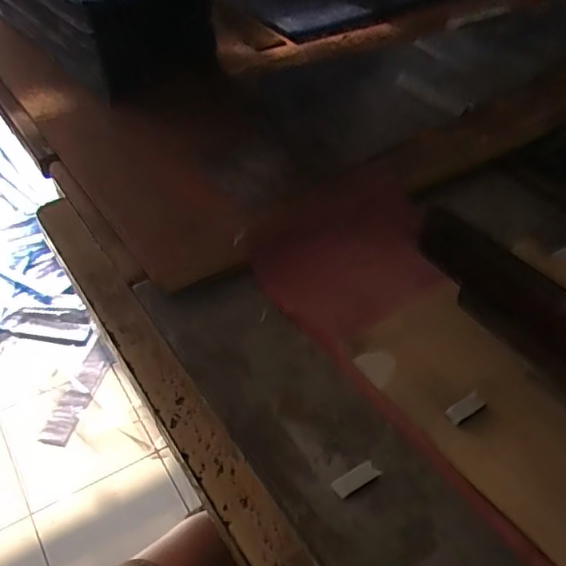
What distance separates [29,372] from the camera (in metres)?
1.515

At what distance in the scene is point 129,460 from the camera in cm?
134.6

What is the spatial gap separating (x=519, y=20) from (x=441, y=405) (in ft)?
2.501

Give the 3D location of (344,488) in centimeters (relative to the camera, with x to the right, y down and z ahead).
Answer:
(3.8, 13.0, 35.5)

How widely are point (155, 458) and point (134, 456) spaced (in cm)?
5.3

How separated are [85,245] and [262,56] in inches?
17.49

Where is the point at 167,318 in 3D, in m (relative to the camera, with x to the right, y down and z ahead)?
(-0.093, 0.029, 0.458)

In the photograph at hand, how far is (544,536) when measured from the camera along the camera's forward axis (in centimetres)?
34.2

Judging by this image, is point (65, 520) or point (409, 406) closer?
point (409, 406)

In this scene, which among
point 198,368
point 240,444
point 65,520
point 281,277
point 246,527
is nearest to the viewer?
point 246,527

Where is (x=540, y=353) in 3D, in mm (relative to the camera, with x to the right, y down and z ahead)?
(177, 49, 399)

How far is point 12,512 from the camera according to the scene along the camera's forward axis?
126.2 cm

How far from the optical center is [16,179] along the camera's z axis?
2270mm

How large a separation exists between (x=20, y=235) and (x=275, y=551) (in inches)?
69.54

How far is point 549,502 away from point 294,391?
0.176 metres

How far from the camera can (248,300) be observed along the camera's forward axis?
459mm

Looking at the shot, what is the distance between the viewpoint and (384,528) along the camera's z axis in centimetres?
34.4

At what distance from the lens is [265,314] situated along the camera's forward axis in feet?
1.489

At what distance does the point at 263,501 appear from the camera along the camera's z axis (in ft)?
1.167

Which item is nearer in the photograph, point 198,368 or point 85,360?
point 198,368

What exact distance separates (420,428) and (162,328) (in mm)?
211

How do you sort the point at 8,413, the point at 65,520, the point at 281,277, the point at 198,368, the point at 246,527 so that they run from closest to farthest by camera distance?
1. the point at 246,527
2. the point at 198,368
3. the point at 281,277
4. the point at 65,520
5. the point at 8,413

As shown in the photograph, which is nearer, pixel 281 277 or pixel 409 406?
pixel 409 406
